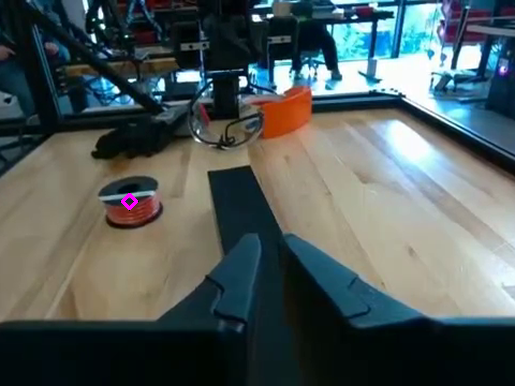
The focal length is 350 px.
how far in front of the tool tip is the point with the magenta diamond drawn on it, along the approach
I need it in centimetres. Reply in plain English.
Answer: 26 centimetres more.
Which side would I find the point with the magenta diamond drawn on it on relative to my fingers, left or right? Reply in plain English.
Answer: Left.
